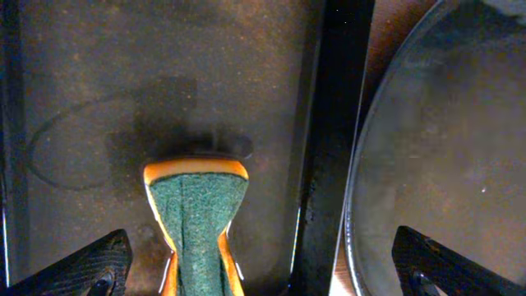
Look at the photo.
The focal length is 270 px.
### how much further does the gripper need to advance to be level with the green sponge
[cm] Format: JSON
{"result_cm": 3.8}

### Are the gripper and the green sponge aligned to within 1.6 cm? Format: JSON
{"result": false}

